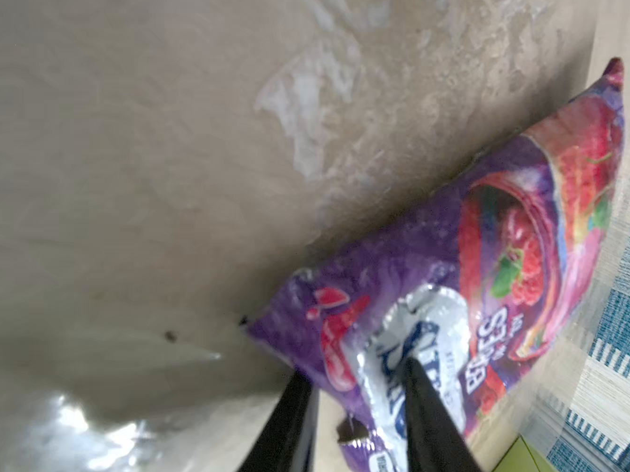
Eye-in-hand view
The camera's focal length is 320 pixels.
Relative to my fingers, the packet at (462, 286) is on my right.
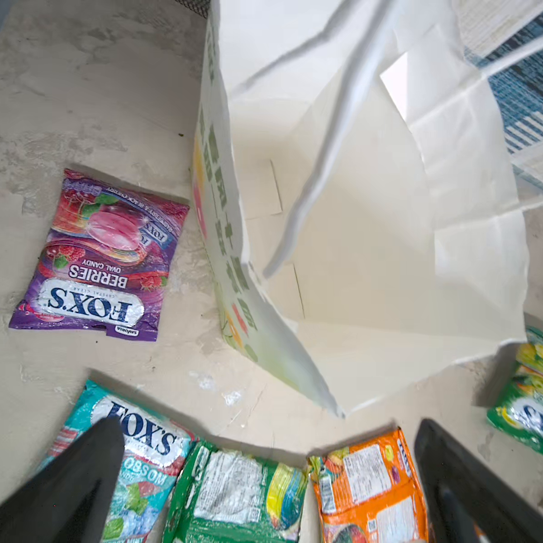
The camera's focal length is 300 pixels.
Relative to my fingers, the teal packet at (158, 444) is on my left.
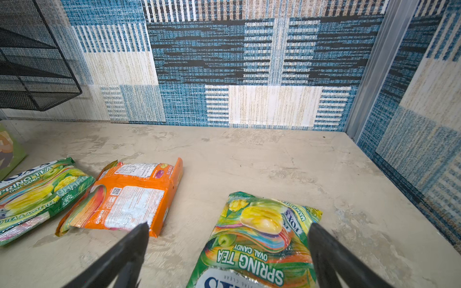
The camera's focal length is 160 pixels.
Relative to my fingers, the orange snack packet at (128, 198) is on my left.
